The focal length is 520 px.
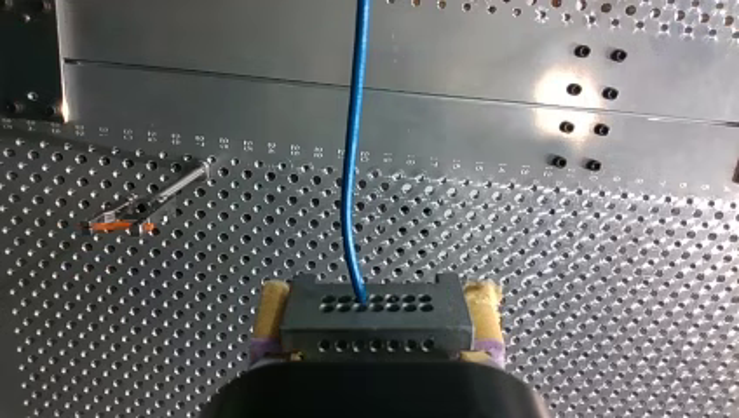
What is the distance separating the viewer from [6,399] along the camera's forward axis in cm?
51.9

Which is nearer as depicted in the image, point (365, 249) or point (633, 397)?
point (365, 249)

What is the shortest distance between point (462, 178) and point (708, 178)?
21.4 cm

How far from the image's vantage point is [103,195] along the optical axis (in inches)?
18.01

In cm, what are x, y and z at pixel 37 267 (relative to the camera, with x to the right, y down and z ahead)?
(-30.2, 3.9, 47.6)

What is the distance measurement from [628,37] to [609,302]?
23.5 cm

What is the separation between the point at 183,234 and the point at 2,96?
0.589ft

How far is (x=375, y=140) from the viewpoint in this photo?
44.6 centimetres

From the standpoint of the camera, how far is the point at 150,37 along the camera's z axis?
1.374 feet

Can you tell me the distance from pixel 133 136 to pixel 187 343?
0.200 metres

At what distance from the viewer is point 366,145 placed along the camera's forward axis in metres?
0.447

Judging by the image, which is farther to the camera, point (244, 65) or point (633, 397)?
point (633, 397)

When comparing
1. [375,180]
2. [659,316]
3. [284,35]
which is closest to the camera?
[284,35]

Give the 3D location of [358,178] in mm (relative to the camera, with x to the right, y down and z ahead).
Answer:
(-12, -39, 456)

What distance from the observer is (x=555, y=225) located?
0.471m

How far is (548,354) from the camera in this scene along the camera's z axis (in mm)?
512

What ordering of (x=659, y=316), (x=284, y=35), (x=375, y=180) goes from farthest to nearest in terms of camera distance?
1. (x=659, y=316)
2. (x=375, y=180)
3. (x=284, y=35)

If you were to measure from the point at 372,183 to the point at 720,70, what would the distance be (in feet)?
0.990

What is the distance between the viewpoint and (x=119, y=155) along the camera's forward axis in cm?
44.7

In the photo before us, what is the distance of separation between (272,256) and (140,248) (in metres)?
0.118

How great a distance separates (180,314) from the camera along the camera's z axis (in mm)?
496

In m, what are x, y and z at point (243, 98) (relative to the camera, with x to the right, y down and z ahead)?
(-0.106, -0.104, 0.434)

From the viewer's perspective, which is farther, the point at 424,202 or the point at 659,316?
the point at 659,316
